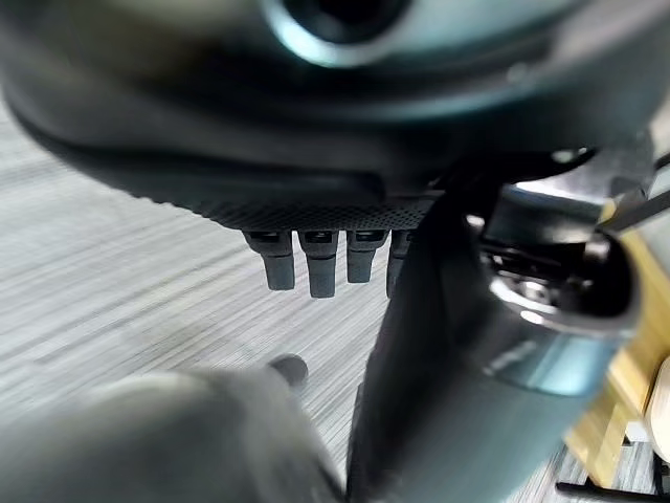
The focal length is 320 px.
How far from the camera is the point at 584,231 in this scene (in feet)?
0.187

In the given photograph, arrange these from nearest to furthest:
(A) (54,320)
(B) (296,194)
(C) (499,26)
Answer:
1. (C) (499,26)
2. (B) (296,194)
3. (A) (54,320)

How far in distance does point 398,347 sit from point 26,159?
0.664 m

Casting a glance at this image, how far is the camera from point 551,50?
1.80 inches

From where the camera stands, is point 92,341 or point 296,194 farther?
point 92,341

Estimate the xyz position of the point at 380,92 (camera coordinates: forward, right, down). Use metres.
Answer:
(0.052, 0.005, -0.028)

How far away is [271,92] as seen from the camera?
0.174 feet

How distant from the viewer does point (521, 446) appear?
0.061 m

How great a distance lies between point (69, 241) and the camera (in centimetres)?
46.8

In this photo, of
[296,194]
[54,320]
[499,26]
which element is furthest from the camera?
[54,320]

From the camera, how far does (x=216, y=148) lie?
0.061m

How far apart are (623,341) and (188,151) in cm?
8.3

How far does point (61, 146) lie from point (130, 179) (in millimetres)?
13

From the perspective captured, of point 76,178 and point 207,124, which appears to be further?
point 76,178

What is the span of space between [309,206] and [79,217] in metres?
0.573

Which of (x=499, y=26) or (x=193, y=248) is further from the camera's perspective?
(x=193, y=248)

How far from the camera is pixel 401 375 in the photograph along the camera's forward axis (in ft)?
0.224

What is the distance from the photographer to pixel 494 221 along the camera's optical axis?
0.190 feet

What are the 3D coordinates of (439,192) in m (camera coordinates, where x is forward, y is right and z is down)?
(0.066, 0.019, -0.015)

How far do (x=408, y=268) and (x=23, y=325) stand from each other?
0.588m

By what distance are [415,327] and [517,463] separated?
3.3 centimetres

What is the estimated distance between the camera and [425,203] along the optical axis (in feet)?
0.239

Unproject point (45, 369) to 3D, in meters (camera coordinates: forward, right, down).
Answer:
(0.429, -0.414, 0.142)
